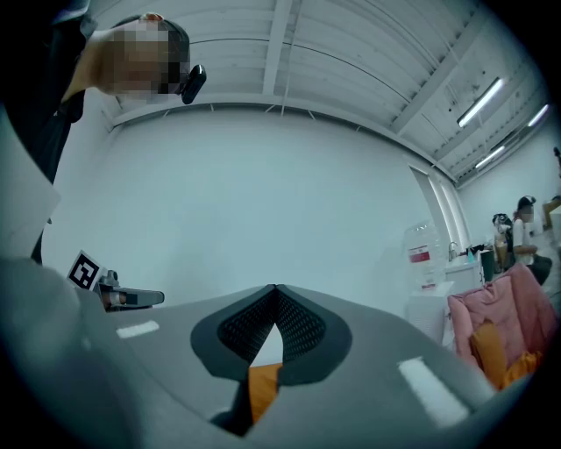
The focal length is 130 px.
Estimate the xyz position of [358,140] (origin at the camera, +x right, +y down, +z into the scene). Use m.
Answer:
(0.940, -0.976, 1.299)

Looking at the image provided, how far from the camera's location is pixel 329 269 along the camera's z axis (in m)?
0.710

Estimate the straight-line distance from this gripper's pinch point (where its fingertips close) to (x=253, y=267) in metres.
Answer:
0.584

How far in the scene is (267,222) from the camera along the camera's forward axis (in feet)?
2.461

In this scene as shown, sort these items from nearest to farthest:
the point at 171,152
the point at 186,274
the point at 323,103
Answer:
1. the point at 186,274
2. the point at 171,152
3. the point at 323,103

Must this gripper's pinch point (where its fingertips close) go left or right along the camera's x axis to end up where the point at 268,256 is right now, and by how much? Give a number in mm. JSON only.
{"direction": "left", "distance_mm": 54}

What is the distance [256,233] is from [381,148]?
1.936 metres

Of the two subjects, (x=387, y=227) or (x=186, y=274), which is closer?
(x=186, y=274)

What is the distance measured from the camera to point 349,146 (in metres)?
1.193

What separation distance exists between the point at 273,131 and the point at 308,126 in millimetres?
411

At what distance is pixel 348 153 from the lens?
1145mm

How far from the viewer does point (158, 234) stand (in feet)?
1.994

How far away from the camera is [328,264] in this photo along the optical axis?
0.720m

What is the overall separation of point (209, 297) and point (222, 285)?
0.090m

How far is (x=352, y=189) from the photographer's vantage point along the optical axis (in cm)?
96.6

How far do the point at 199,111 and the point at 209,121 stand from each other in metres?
0.311

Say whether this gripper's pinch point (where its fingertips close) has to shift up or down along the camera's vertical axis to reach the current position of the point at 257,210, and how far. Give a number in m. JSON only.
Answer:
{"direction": "up", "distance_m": 0.126}

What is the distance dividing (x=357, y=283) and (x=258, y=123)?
1.534 m

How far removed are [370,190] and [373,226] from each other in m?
0.344

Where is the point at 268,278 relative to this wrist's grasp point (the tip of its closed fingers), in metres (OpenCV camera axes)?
(-0.052, 0.232, 0.535)

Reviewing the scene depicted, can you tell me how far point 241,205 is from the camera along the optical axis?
759 millimetres

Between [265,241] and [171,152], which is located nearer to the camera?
[265,241]

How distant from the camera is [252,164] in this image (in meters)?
0.882

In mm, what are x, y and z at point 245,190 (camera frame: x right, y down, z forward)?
(-214, -198, 800)

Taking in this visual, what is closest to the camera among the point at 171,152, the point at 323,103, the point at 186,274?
the point at 186,274

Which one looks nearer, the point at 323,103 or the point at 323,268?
the point at 323,268

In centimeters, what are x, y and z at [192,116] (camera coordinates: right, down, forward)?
(-92.4, -111.9, 101.7)
